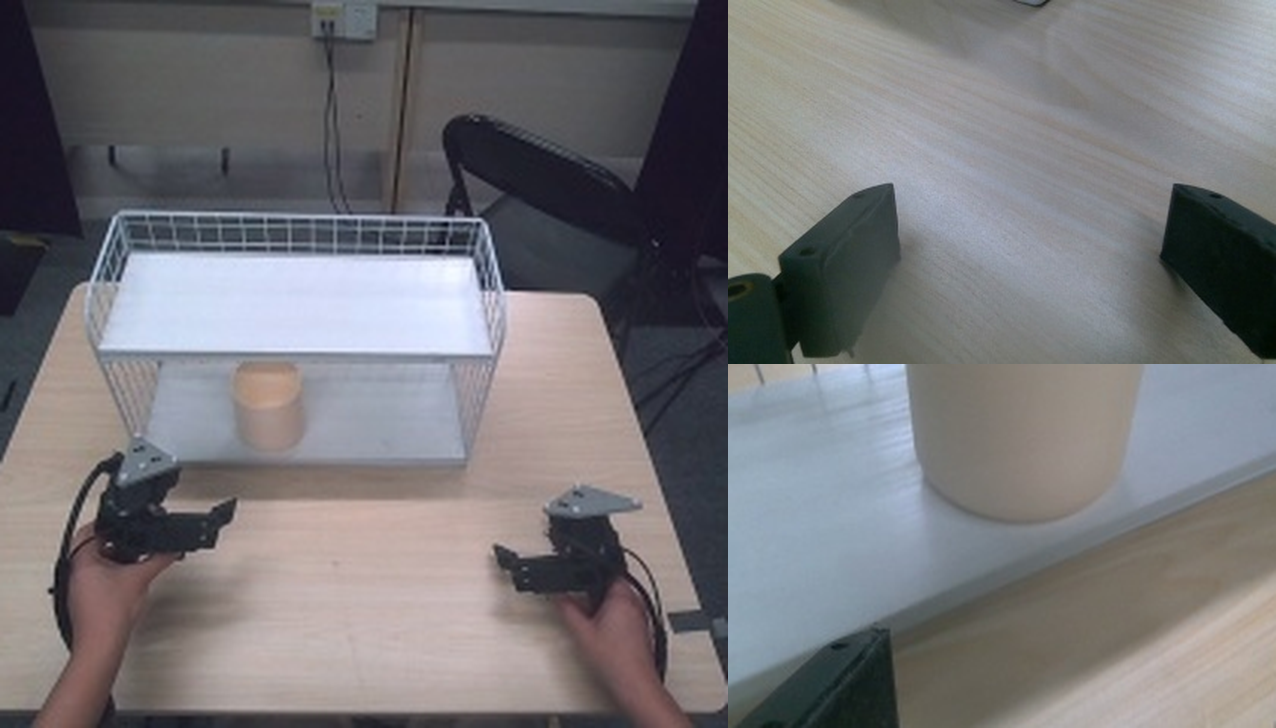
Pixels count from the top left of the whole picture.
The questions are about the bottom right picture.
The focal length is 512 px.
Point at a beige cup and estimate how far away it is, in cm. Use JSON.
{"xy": [1027, 424], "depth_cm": 16.4}
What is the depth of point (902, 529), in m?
0.192
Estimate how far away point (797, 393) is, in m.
0.237
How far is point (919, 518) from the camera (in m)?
0.196
